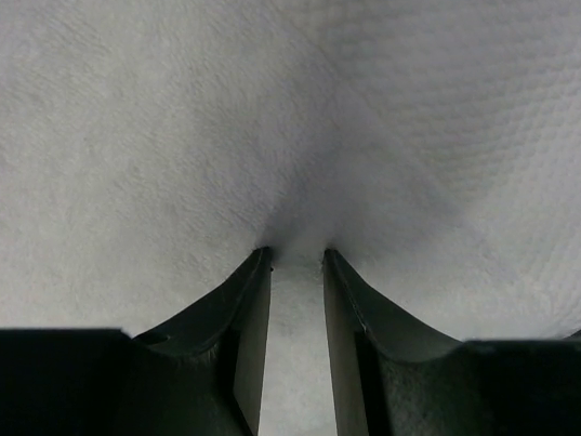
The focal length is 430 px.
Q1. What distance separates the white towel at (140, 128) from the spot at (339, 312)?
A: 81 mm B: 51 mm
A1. A

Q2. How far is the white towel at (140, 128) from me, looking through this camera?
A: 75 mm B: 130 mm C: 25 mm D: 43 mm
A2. B

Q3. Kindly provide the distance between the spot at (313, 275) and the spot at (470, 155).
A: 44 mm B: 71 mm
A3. B

